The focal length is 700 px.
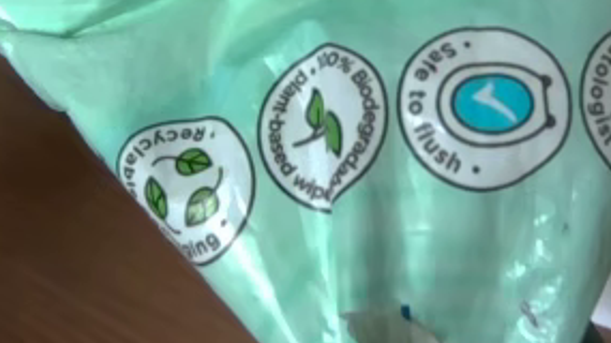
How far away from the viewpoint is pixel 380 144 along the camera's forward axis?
67 millimetres

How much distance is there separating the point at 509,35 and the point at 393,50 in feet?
0.04

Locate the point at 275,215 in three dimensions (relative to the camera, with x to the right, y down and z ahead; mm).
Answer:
(-3, 4, 69)

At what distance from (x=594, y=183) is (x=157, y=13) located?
0.170 ft

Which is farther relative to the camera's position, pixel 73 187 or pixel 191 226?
pixel 73 187

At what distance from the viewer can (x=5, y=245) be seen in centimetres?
36.0

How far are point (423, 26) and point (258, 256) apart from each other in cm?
2.8

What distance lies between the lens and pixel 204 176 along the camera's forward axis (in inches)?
2.86

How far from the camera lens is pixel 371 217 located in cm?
6.6

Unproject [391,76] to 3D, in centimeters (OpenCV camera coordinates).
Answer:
(0.9, -0.9, 6.8)

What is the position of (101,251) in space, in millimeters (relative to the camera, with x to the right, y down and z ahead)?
(-88, 35, 336)

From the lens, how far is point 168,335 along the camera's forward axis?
304 millimetres

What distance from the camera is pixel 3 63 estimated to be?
1.382 feet

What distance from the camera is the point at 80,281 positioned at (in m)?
0.33

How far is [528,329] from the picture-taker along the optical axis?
0.06 meters

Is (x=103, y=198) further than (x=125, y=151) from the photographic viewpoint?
Yes

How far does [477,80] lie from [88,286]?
0.957 feet

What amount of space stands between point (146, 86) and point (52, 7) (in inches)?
0.66

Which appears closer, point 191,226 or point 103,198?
point 191,226

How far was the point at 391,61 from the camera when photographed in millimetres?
69
